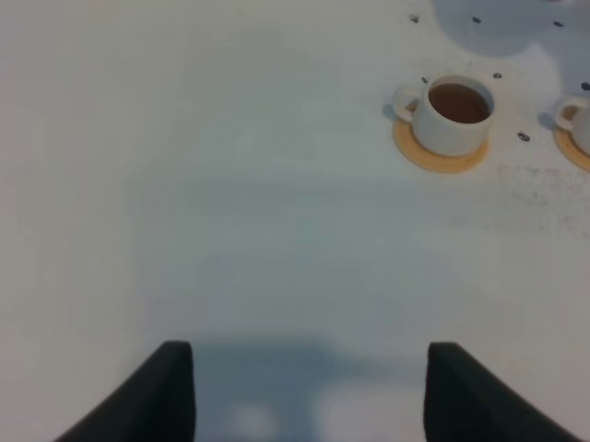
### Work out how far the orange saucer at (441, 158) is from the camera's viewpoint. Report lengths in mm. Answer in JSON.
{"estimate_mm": 418}

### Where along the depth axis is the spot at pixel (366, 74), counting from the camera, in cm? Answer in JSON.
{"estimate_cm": 47.5}

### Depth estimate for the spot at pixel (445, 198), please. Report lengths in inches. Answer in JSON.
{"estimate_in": 16.0}

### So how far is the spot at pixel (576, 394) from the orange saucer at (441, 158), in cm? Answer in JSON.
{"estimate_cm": 18.2}

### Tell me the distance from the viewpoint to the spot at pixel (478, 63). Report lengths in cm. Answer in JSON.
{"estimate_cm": 49.4}

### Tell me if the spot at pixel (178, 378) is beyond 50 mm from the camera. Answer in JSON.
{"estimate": true}

